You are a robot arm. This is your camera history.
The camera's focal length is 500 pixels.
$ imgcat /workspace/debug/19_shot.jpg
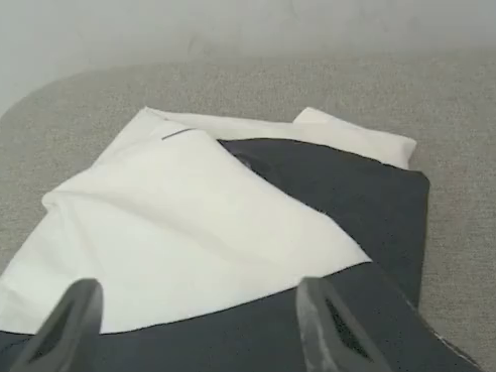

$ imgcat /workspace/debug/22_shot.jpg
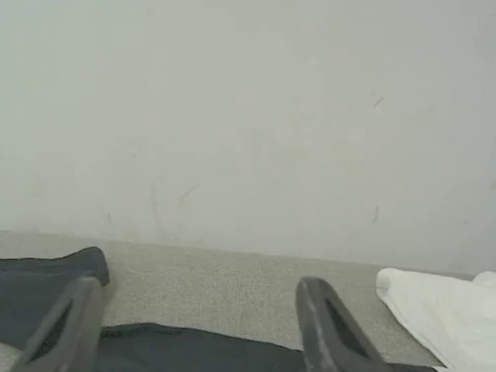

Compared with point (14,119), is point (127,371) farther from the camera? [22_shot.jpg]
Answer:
no
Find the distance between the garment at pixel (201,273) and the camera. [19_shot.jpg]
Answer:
206 mm
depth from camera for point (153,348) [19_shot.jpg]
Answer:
200 mm
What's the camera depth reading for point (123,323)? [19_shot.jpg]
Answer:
211 mm
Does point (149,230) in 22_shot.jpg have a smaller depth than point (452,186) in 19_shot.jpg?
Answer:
no
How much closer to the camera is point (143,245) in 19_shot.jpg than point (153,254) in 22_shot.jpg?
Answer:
215 mm
